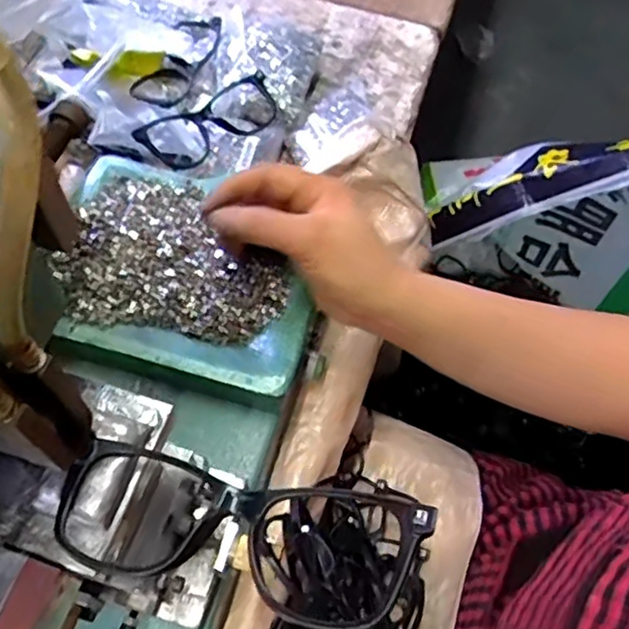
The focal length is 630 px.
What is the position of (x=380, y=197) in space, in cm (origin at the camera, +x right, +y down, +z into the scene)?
(5.8, -10.2, 55.0)

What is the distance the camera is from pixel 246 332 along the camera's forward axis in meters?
0.42

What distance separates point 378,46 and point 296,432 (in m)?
0.50

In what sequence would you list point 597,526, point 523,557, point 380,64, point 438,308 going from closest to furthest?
point 597,526, point 438,308, point 523,557, point 380,64

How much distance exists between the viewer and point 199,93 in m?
0.60

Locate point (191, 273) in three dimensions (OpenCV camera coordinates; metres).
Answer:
(-0.084, -0.028, 0.430)

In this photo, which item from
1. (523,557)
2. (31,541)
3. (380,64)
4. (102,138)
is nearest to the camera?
(31,541)

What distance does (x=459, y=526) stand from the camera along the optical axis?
20.22 inches

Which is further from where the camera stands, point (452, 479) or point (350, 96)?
point (350, 96)

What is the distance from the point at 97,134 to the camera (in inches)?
19.28

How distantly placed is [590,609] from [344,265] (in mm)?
208

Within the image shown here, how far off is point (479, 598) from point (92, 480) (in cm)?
30.9

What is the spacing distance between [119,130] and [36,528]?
0.37 meters

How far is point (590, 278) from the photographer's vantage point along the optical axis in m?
0.87

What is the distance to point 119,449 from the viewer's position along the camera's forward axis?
25.0cm

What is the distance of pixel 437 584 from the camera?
495 millimetres

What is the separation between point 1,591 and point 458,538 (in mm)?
373

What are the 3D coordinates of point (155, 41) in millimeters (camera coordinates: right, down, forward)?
(-158, -271, 626)

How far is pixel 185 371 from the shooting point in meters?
0.40

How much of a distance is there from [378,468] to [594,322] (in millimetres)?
238

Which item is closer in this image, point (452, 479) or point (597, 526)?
point (597, 526)

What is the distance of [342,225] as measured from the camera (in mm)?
363

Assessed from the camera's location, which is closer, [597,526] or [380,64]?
[597,526]
